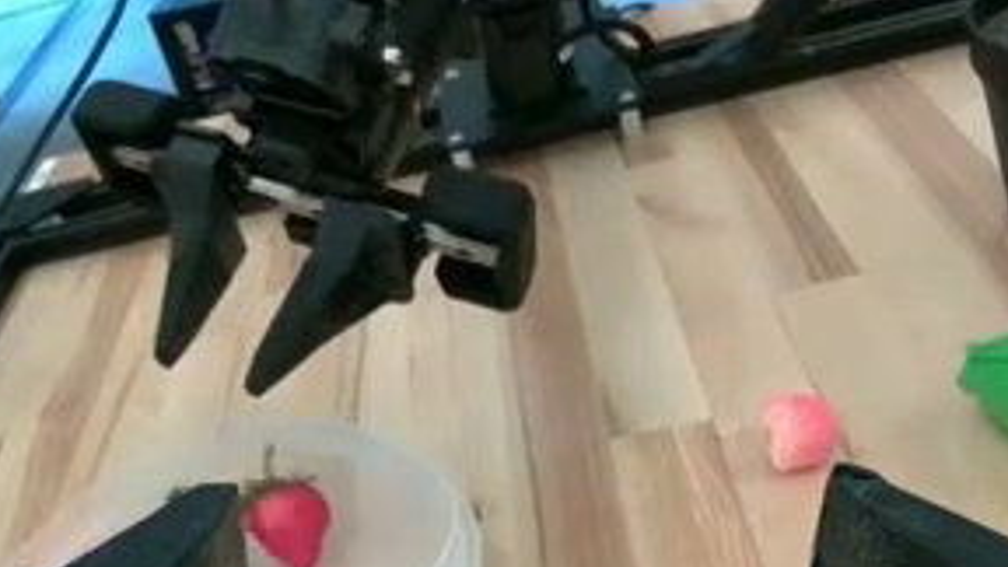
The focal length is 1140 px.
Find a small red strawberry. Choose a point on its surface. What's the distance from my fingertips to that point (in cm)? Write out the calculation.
Where the fingertips would meet: pixel (523, 530), depth ≈ 11.0 cm
Small red strawberry: pixel (292, 523), depth ≈ 44.2 cm
Forward = object depth - fingertip depth = 44.2 - 11.0 = 33.2 cm
Right of the fingertips ≈ -5.9 cm
Down from the fingertips ≈ 5.5 cm
Straight-line distance = √(forward² + right² + down²) = √(33.2² + (-5.9)² + 5.5²) = 34.2 cm
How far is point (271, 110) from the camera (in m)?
0.430
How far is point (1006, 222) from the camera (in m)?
0.541
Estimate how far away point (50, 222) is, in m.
0.781
